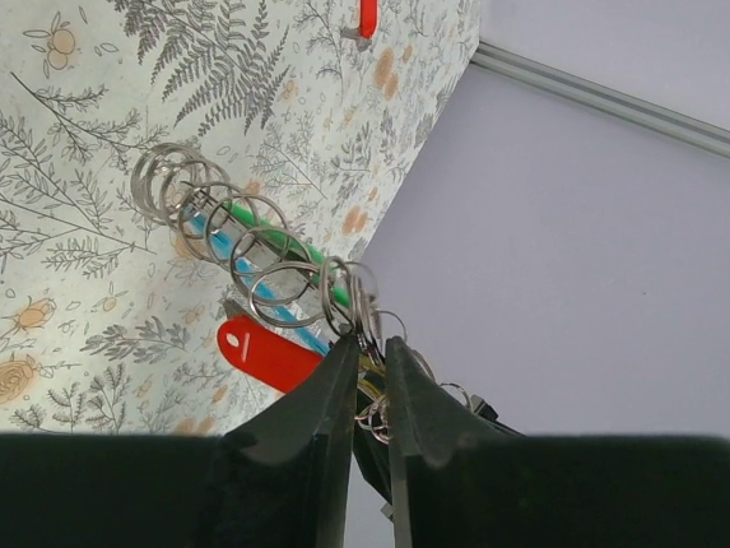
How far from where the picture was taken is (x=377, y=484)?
0.817 ft

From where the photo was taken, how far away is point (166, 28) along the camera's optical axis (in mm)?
251

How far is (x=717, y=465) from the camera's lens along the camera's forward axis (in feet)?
0.107

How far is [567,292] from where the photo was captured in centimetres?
72.7

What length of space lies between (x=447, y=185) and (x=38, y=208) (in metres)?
0.640

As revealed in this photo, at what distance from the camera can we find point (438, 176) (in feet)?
2.625

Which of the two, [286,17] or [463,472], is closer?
[463,472]

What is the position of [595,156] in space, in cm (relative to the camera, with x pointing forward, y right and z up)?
(76.3, 36.0, 18.4)

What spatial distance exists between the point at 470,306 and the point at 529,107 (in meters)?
0.341

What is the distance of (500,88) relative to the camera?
0.816 metres

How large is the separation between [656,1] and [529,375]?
19.79 inches

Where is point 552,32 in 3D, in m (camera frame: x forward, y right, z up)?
(0.713, 0.272, 0.351)

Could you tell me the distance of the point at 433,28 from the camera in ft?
1.872

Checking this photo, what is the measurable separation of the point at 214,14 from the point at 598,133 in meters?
0.674

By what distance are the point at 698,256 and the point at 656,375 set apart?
18.6cm

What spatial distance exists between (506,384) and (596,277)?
0.209m

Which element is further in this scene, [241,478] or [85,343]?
[85,343]

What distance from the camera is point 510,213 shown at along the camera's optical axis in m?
0.768

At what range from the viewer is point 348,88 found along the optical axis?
0.450 meters

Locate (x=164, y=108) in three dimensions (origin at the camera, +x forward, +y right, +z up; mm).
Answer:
(273, -108, 89)

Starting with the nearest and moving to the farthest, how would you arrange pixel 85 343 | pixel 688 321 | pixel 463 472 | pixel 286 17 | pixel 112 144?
pixel 463 472, pixel 112 144, pixel 85 343, pixel 286 17, pixel 688 321

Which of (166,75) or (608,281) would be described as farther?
(608,281)

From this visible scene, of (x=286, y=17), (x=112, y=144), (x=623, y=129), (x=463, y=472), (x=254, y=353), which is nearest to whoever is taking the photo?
(x=463, y=472)
